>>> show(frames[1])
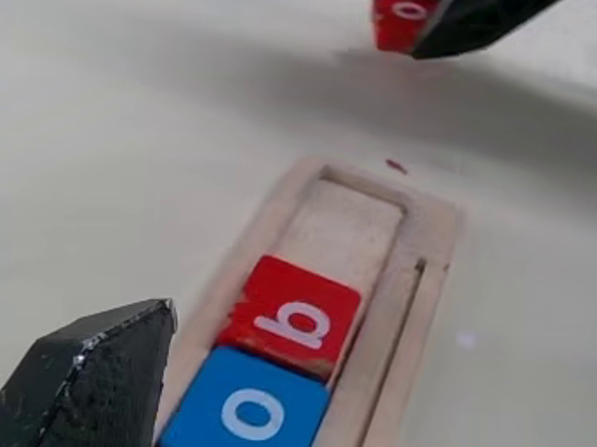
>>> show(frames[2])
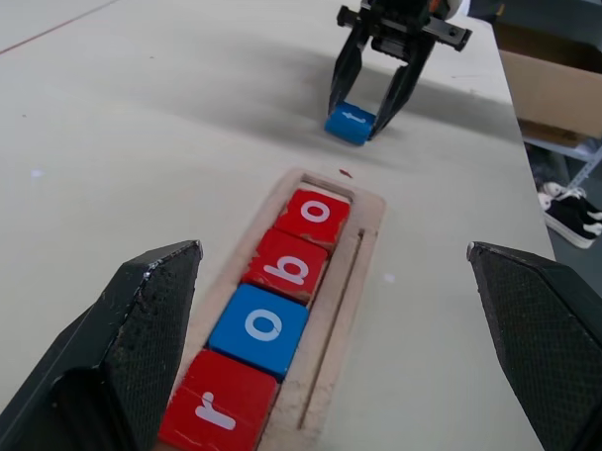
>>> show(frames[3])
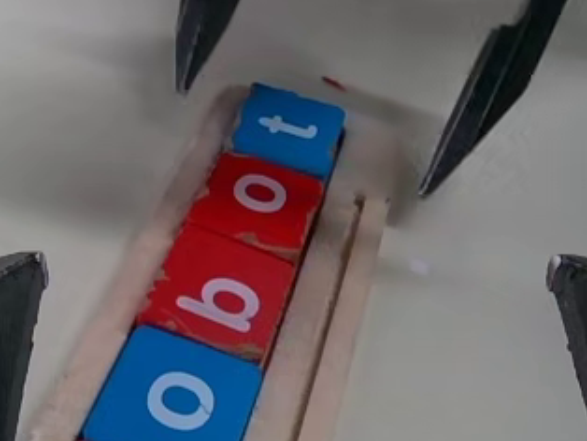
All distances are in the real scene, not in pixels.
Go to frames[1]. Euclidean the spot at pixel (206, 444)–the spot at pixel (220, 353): 0.025m
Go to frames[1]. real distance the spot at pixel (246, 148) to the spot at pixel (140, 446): 0.163m
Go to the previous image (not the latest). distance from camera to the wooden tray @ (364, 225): 0.209m
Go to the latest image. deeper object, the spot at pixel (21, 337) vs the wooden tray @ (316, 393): the wooden tray @ (316, 393)
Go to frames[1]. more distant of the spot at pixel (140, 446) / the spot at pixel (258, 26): the spot at pixel (258, 26)
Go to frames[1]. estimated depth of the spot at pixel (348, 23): 0.325m
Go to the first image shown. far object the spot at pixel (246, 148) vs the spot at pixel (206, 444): the spot at pixel (246, 148)
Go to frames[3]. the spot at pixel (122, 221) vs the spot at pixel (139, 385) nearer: the spot at pixel (139, 385)
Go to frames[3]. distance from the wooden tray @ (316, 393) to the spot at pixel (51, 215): 0.087m
